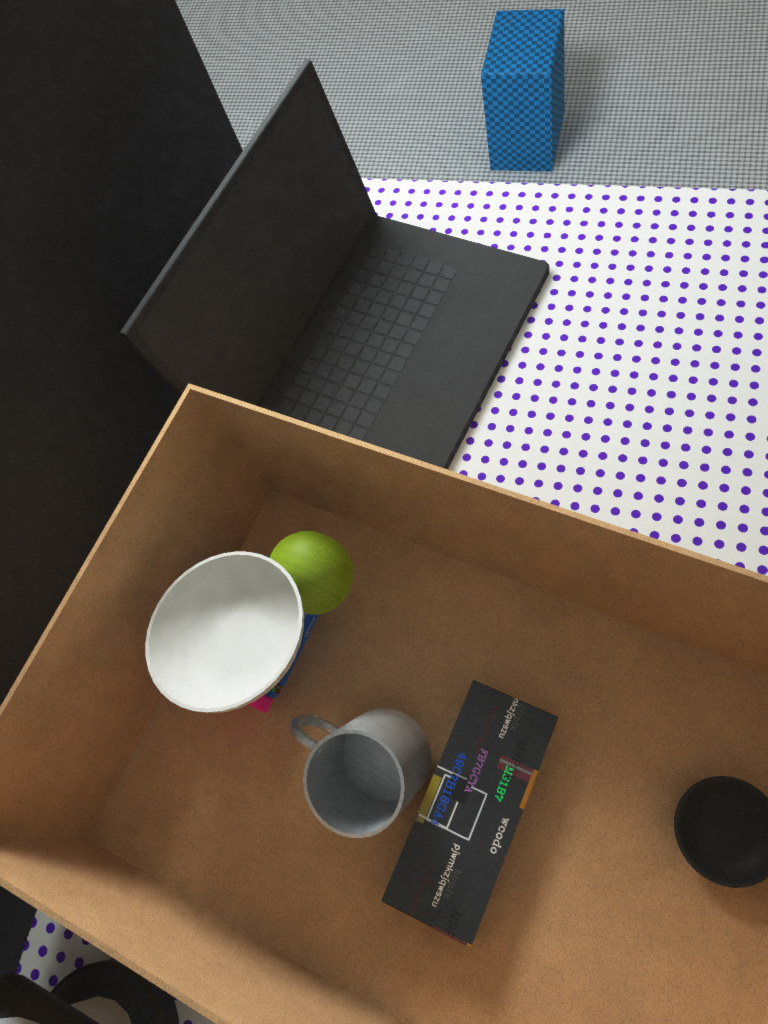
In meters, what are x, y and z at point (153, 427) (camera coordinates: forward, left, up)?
(0.952, 0.269, 0.099)

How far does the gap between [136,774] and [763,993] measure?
57.8 cm

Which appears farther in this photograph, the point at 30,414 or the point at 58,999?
the point at 30,414

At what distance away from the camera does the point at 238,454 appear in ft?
2.654

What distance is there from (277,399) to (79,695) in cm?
39.2

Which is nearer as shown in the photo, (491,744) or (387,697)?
(491,744)

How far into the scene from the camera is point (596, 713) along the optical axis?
0.742 metres

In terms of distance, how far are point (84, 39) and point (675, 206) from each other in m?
0.644

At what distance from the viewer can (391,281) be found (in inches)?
37.85

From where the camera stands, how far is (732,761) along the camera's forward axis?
705 millimetres

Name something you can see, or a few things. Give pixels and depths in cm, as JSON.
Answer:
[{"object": "laptop", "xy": [332, 296], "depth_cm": 97.2}, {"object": "mug", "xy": [363, 769], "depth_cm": 75.2}]

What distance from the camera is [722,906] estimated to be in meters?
0.666

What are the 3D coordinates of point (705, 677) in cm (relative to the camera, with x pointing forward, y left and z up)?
(73.5, -28.9, -14.9)

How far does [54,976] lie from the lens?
0.751m

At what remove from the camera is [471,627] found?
79.5 centimetres

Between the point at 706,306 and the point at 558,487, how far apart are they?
26.4cm

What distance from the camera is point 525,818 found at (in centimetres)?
72.0

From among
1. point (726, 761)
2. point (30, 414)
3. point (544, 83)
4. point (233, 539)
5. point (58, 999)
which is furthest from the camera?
point (544, 83)
